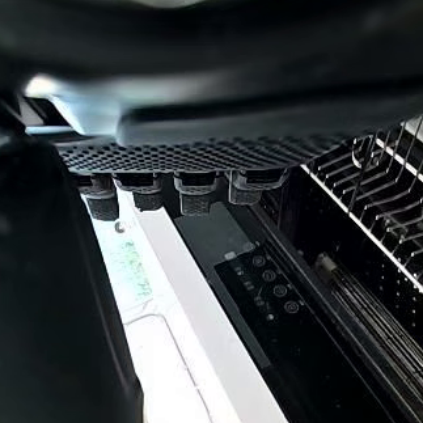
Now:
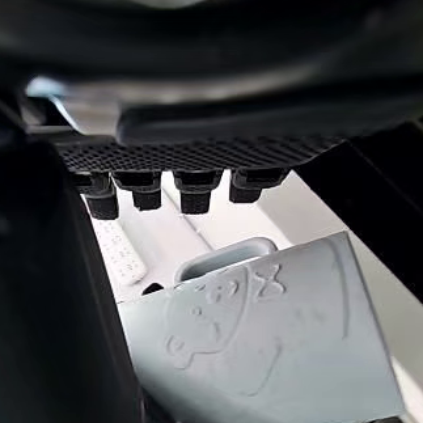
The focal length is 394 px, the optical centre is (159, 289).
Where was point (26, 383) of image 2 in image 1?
on the gripper
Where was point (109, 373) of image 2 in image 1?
on the gripper
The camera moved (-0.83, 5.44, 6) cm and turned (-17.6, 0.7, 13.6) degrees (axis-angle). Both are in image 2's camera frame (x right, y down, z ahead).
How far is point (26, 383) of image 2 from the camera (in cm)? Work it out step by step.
Same point in image 1: it moves with the camera, so can't triangulate
Estimated depth ≈ 5.6 cm
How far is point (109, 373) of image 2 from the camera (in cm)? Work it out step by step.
Same point in image 1: it moves with the camera, so can't triangulate
Estimated depth ≈ 6.5 cm
